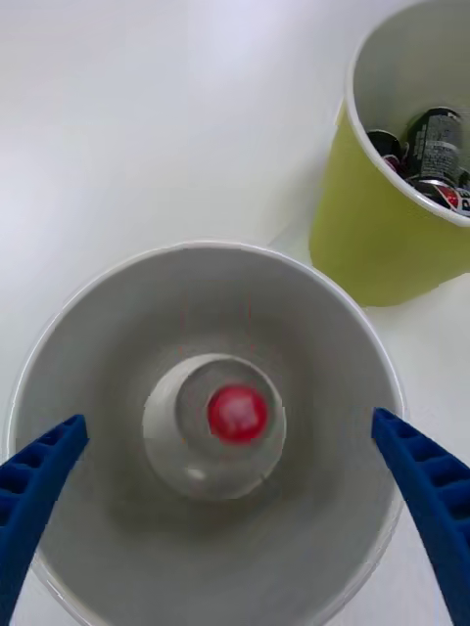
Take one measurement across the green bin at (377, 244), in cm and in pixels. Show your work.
Physical span ≈ 26.1 cm
Opposite edges: (389, 19), (389, 304)
Span in the image = 304 - 19 = 285 px
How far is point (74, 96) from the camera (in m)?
0.51
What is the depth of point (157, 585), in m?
0.22
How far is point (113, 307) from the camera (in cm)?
24.7
